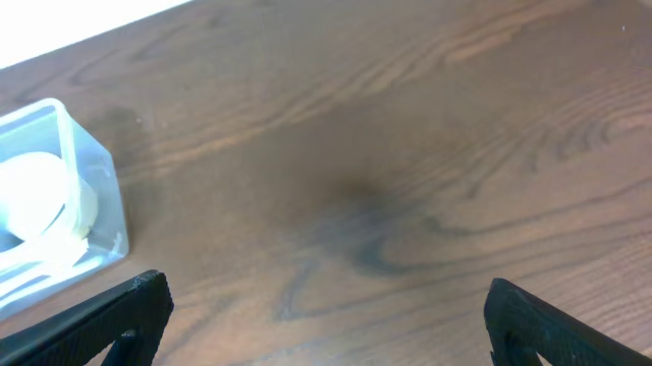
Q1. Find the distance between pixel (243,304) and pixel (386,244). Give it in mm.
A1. Approx. 154 mm.

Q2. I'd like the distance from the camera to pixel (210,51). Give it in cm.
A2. Approx. 50.9 cm.

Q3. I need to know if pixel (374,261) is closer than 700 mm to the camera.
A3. Yes.

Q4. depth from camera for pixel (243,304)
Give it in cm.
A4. Approx. 32.5 cm.

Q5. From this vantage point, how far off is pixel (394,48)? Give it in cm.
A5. Approx. 45.9 cm.

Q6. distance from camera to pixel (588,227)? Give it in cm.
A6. Approx. 31.2 cm.

